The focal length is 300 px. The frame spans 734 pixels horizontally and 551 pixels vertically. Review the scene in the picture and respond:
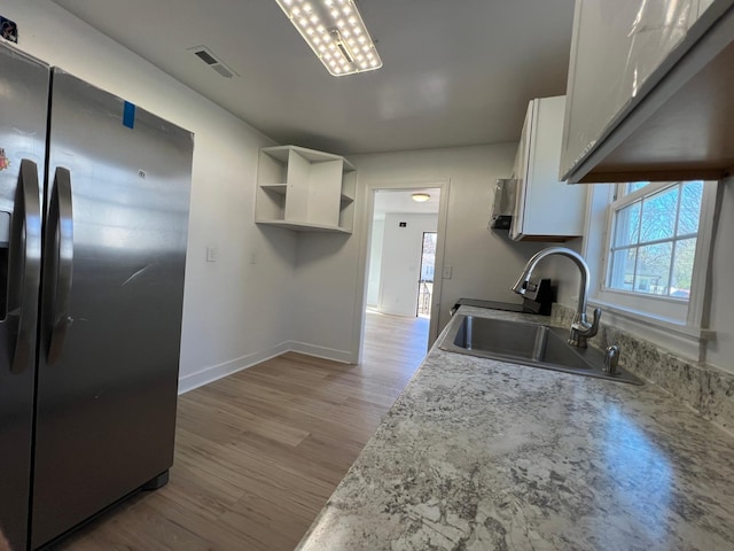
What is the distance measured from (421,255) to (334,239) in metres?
3.75

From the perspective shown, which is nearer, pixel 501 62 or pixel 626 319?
pixel 626 319

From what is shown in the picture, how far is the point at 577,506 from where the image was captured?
37cm

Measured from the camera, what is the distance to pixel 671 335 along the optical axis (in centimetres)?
82

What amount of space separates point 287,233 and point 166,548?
270cm

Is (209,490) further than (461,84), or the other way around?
(461,84)

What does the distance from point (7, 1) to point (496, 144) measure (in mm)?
3163

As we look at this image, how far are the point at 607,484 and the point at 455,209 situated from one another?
2740mm

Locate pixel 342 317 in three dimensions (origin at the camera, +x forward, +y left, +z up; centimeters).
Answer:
(334, 27, -47)

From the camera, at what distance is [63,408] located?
1060 mm

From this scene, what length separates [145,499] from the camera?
138cm

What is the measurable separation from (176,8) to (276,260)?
2.13 m

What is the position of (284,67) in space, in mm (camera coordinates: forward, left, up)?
(1854, 507, 1286)

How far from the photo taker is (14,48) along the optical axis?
909mm

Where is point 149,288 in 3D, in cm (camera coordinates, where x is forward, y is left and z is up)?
(130, 94, -6)

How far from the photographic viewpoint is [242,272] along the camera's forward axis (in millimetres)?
2846

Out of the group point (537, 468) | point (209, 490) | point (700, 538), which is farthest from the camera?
point (209, 490)

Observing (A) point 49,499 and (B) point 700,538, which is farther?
(A) point 49,499

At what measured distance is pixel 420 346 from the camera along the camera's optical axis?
4297mm

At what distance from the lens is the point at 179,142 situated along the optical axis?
1370mm

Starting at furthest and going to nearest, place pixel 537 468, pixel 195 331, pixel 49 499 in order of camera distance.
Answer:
pixel 195 331, pixel 49 499, pixel 537 468

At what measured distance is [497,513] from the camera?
34cm

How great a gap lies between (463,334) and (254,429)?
1483mm
